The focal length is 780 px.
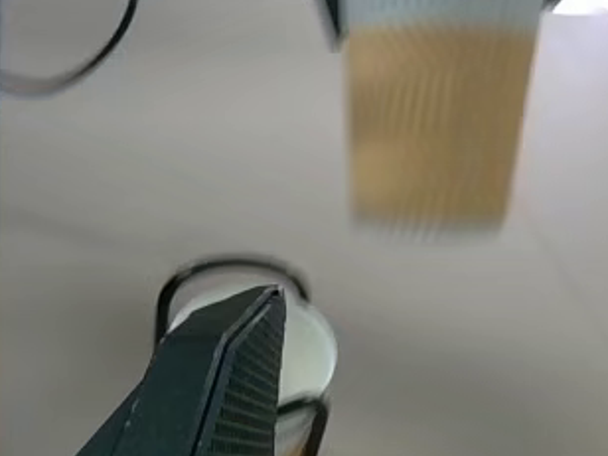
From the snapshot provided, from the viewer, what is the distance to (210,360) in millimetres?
80

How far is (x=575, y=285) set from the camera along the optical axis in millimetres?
565

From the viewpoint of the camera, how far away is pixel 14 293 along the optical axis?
477 millimetres

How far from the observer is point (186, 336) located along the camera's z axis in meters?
0.084

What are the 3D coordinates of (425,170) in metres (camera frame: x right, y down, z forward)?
(0.041, -0.019, 0.255)

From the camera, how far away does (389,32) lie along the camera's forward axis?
241mm

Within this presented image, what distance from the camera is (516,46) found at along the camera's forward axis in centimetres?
24.4

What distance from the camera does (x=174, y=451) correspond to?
0.229 feet

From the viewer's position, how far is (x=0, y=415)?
0.415 metres

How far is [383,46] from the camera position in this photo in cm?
24.4
